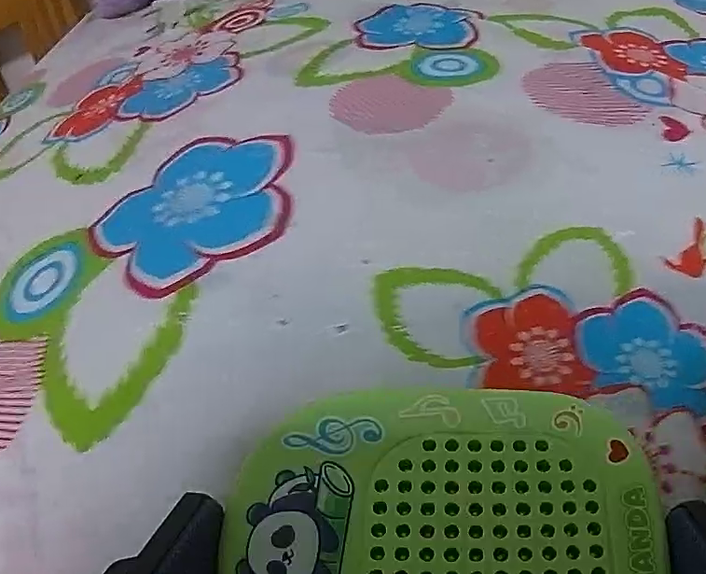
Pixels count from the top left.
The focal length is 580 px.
Has the surface at (258, 398) got more than 300 millimeters of space between it and the camera?
Answer: no
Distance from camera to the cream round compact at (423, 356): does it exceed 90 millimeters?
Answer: I can't answer that: there isn't a cream round compact in the photo.
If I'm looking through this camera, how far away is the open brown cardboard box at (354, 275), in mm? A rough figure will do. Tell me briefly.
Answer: I can't spot any open brown cardboard box.
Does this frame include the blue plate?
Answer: no
Work out how far the flowered tablecloth at (283, 285) is from the camera's viewpoint. Measure in mm. A rough figure will do. Tell me briefly.
Answer: The depth is 171 millimeters.
Which is more close to camera, the surface at (401, 217) or the surface at (43, 455)? Tell me briefly.
Answer: It looks like the surface at (43, 455) is nearer.
